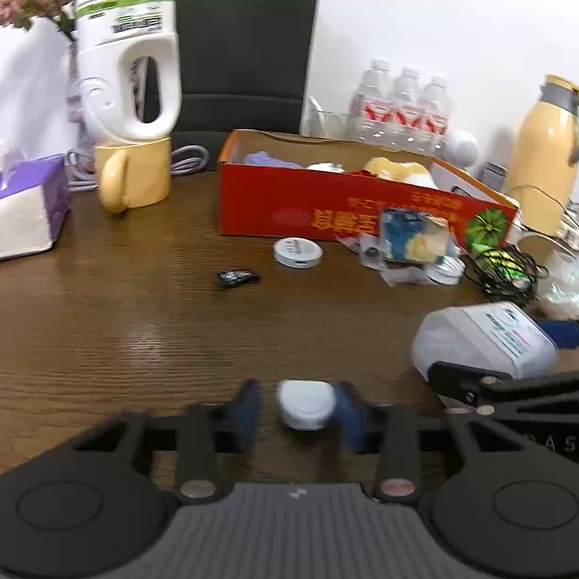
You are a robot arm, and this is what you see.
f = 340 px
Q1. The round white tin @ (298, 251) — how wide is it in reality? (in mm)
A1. 42mm

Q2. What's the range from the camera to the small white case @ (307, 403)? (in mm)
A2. 148mm

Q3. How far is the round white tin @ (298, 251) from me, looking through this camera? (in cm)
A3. 28.1cm

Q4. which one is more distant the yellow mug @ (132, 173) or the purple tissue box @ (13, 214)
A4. the yellow mug

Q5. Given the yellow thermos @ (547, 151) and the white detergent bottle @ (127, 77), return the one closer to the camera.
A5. the white detergent bottle

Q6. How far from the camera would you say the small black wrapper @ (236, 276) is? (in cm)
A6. 24.5cm

